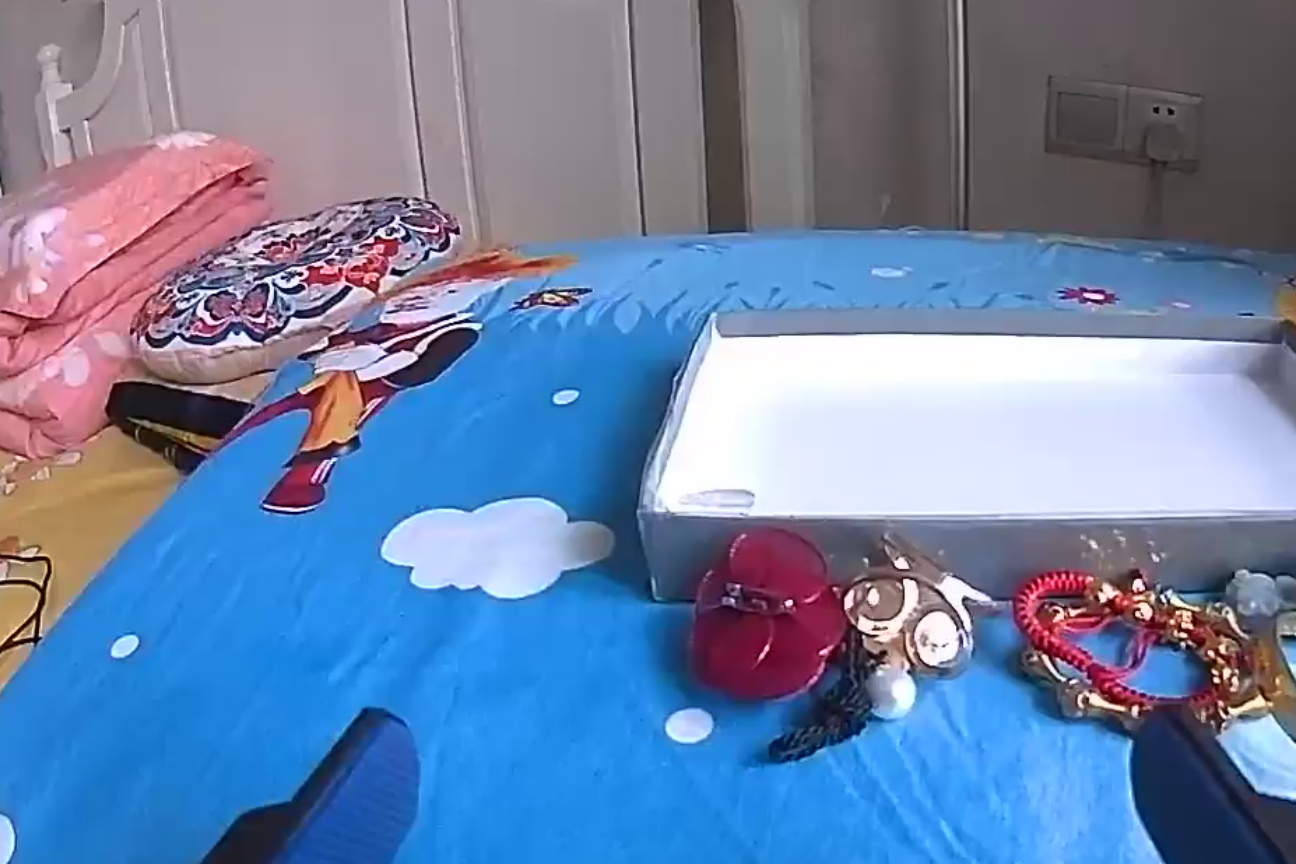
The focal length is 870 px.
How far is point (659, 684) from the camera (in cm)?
23.6
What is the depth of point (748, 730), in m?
0.220
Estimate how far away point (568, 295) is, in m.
0.515
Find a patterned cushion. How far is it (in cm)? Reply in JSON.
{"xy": [285, 283], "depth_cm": 68.3}
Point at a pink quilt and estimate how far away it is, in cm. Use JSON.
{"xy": [122, 225], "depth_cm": 84.2}
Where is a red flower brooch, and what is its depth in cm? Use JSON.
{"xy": [766, 611], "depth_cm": 22.4}
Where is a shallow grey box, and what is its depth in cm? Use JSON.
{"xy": [1201, 446], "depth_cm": 33.0}
